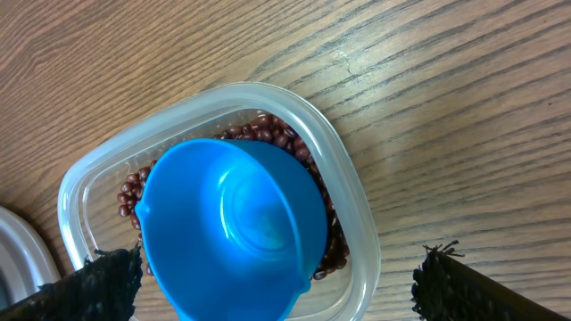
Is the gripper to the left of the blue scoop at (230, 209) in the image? No
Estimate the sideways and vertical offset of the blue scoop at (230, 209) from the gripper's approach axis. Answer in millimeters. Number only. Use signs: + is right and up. [-31, -26]
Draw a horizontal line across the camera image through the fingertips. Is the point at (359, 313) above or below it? Below
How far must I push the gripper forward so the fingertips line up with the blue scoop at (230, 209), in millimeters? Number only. 70
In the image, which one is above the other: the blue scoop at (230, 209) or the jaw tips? The blue scoop at (230, 209)
